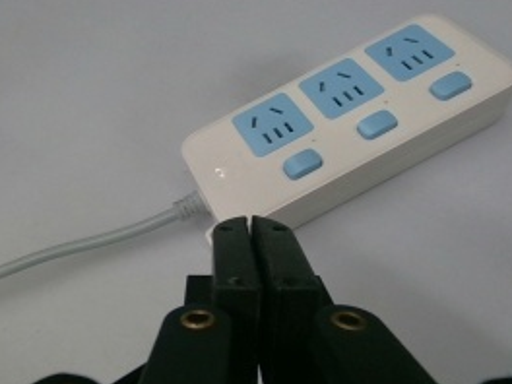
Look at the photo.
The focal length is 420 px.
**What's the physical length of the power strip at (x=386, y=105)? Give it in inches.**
About 6.4 inches.

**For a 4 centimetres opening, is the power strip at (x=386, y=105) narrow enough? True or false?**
False.

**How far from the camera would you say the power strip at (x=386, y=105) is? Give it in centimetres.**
Depth: 20.9 centimetres.

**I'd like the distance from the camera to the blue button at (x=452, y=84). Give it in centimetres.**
It's roughly 20.4 centimetres from the lens.

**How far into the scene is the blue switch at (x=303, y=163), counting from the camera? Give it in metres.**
Maybe 0.204 metres.

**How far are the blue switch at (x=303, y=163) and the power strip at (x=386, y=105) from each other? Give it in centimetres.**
About 5.3 centimetres, straight-line.

